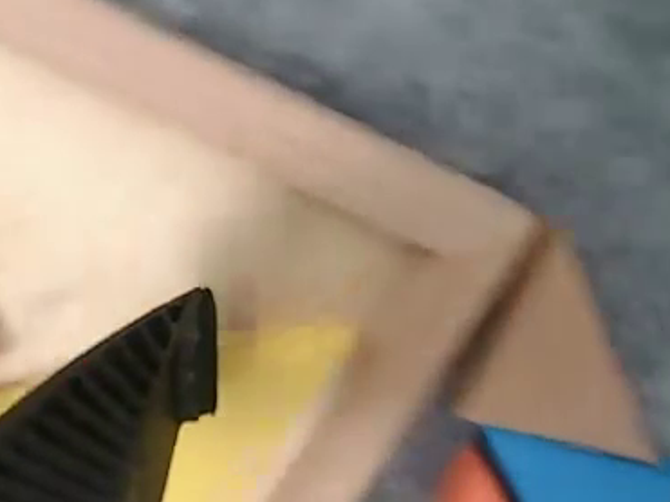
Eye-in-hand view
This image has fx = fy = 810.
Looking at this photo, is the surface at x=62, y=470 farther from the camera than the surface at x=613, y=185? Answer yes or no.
no
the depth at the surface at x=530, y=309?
12.9 centimetres
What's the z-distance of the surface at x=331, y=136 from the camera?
11.4 centimetres
